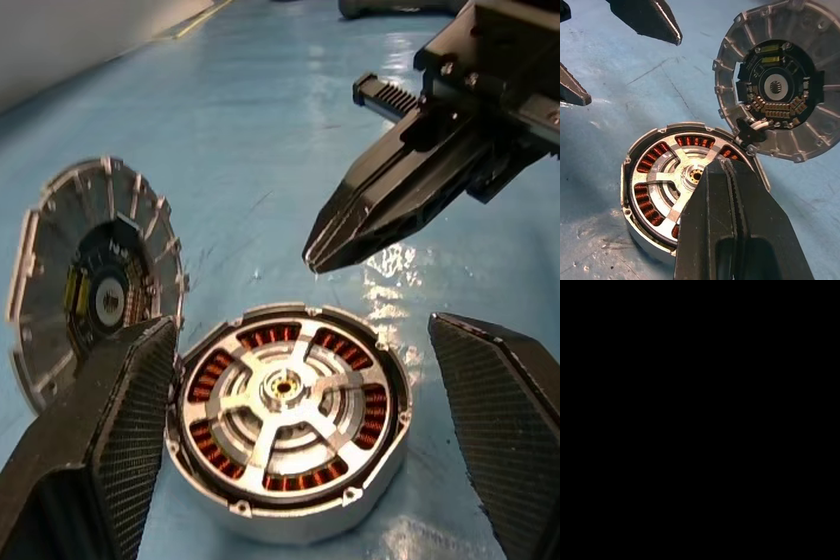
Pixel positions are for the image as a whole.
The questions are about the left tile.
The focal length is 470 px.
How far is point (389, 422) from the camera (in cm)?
16.6
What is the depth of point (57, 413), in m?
0.068
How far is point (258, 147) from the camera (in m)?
0.422
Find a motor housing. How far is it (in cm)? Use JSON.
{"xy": [360, 468], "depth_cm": 15.4}
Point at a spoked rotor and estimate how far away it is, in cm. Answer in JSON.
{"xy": [283, 392], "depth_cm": 18.1}
